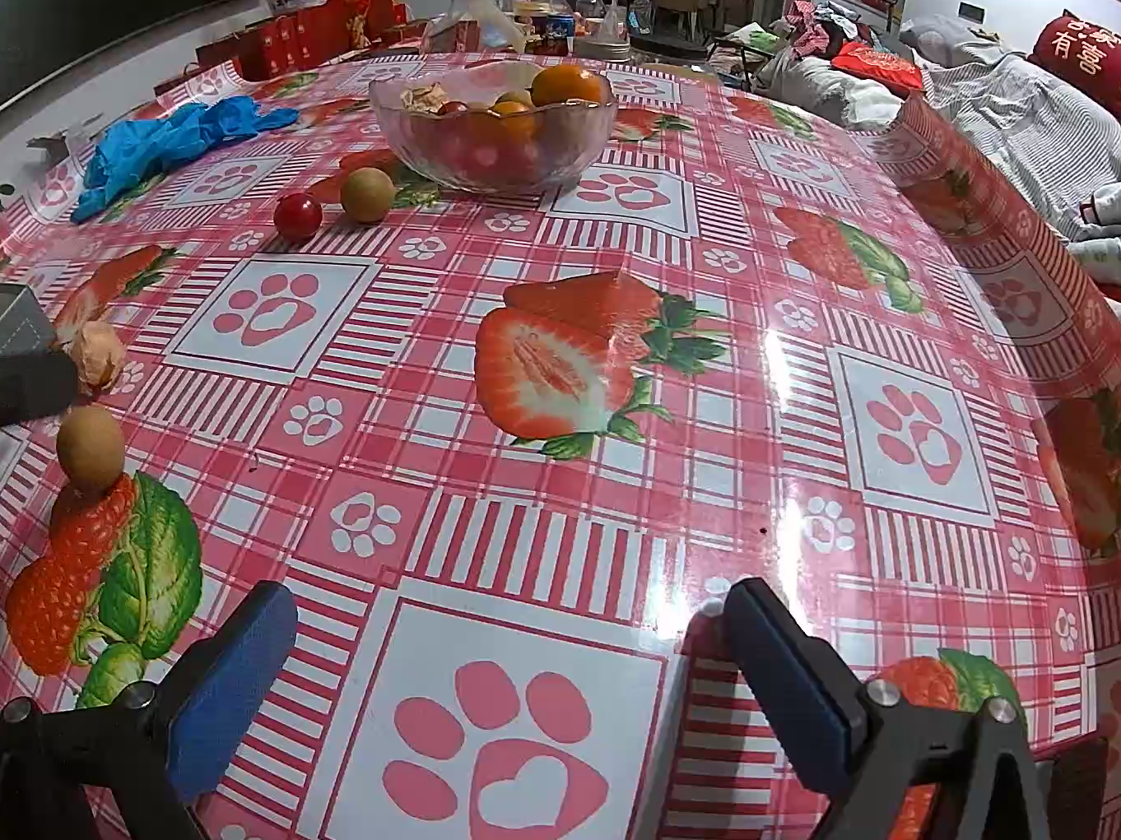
How wide is the red fruit at <545, 380> from the gripper's point of view in centimeters? A rough figure will do. Don't use digits.
=> Five centimetres.
In this picture, how far from the camera is the red fruit at <545, 380> in centimeters? A rough figure will do. Don't use digits.
=> Fifteen centimetres.
